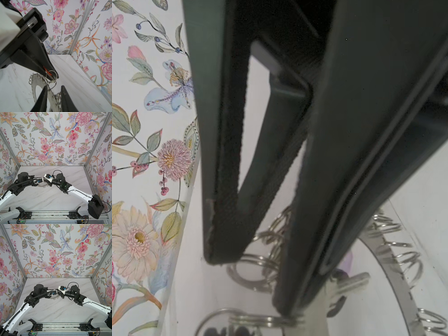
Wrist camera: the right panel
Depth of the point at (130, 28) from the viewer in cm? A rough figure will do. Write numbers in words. Sixty-one centimetres
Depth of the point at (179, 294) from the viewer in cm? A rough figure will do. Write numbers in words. Fifty-six centimetres
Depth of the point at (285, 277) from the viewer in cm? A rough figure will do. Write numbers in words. Eight centimetres
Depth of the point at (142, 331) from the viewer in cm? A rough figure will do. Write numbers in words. Fifty-seven centimetres
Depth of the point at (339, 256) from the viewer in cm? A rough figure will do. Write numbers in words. Nine centimetres
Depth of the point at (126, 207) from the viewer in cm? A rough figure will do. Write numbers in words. Fifty-seven centimetres
